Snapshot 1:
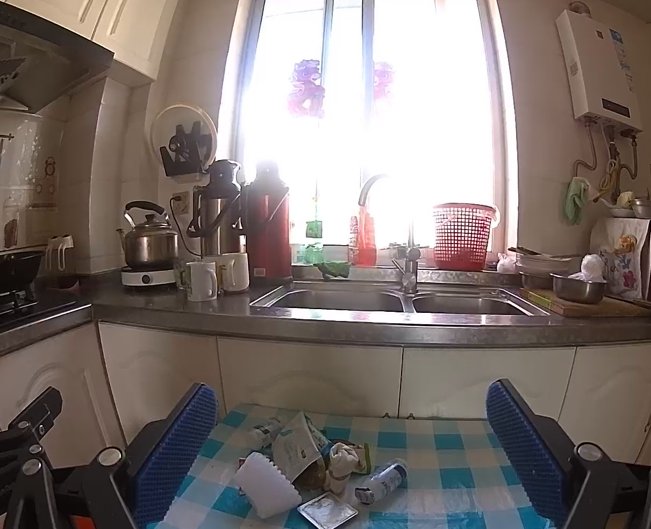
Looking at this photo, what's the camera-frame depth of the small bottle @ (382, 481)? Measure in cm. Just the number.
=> 39.1
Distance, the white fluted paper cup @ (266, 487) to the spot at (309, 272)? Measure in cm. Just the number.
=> 84.7
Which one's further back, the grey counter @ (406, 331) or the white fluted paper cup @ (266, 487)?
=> grey counter
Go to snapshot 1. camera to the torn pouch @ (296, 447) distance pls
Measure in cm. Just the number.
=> 46.5
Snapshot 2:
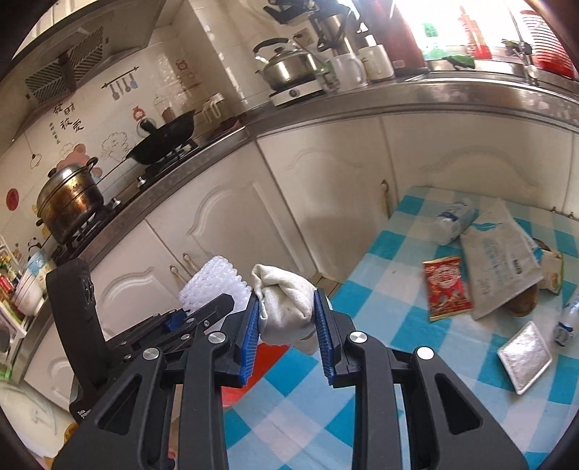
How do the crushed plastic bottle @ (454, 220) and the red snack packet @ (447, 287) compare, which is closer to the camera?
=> red snack packet
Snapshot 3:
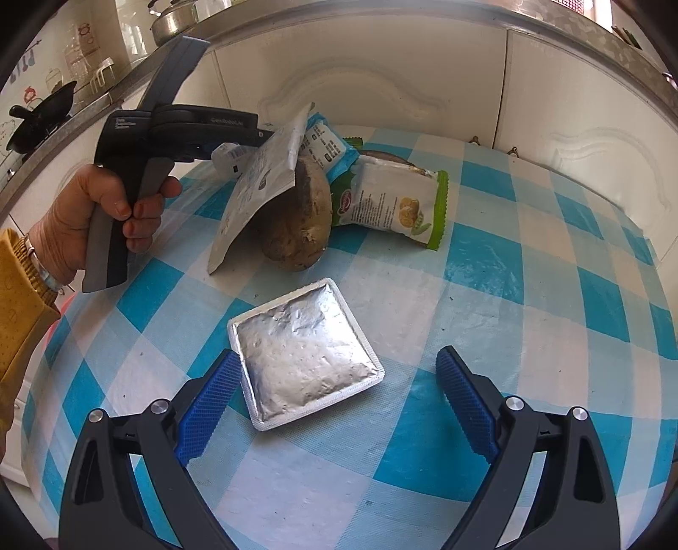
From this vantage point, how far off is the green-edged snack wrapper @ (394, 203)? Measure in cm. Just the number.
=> 15.3
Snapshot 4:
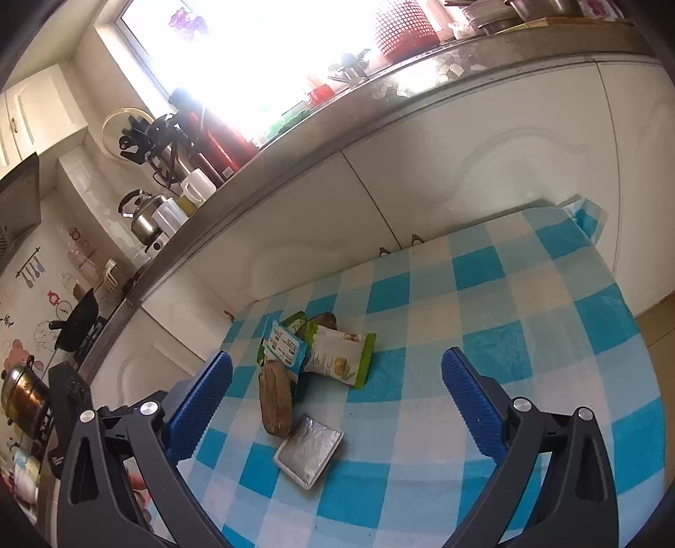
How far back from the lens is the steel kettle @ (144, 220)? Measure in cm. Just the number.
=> 74.0
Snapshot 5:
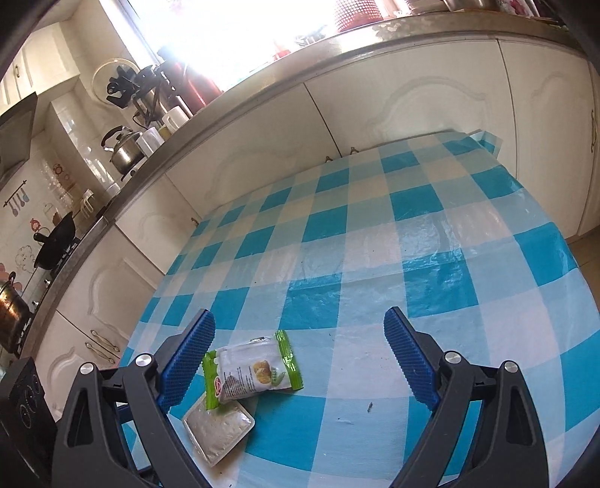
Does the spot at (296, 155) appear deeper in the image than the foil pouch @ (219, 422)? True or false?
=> true
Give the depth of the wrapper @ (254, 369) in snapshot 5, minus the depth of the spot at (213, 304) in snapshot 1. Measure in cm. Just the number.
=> -61.1
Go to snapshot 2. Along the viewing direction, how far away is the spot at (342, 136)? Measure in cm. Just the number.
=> 45.2
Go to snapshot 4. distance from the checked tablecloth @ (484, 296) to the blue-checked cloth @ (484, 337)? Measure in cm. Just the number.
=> 4.7
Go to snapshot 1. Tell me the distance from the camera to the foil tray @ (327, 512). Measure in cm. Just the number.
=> 36.0
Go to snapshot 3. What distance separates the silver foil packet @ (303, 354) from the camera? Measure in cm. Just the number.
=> 11.8
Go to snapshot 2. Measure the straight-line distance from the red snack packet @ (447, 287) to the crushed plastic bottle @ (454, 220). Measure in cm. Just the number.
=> 10.2
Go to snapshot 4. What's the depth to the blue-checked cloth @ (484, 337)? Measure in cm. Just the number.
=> 19.2
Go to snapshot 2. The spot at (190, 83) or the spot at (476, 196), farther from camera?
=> spot at (190, 83)
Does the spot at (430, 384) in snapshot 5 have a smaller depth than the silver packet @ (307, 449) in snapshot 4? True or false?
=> true
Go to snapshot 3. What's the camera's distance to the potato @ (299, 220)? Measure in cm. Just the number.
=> 13.4
